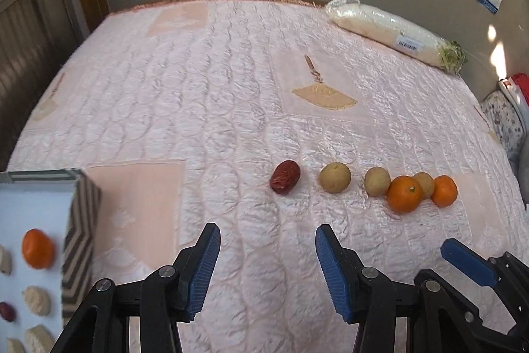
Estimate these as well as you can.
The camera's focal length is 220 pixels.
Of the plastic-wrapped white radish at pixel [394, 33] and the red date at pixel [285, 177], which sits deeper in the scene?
the plastic-wrapped white radish
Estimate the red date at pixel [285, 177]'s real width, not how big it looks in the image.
approx. 1.9 cm
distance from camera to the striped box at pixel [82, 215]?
approx. 12.2 cm
